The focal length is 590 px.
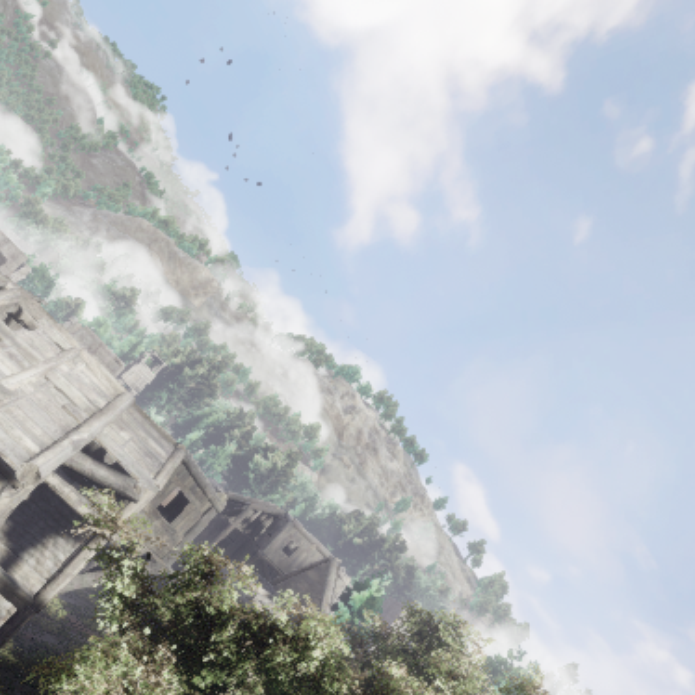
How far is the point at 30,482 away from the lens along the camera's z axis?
1342cm

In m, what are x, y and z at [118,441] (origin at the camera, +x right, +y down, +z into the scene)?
(-6.79, 2.89, 17.34)

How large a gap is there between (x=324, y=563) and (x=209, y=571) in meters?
19.9

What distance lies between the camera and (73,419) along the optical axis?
53.7 feet

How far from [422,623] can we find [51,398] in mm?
12541

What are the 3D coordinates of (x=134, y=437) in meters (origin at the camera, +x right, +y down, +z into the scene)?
(-6.58, 2.91, 18.16)

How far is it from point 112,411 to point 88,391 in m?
1.00

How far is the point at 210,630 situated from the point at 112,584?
6.15 feet

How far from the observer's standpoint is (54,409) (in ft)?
52.6

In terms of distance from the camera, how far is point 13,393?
1497 centimetres

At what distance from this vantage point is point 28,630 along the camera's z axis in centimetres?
2191

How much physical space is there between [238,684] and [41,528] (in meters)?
11.7

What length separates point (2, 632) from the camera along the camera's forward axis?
1515cm

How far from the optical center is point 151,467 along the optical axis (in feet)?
58.1

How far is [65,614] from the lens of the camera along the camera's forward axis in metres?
24.6

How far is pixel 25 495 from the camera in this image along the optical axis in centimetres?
1598

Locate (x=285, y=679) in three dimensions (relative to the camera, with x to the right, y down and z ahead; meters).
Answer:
(-1.06, 5.65, 9.45)
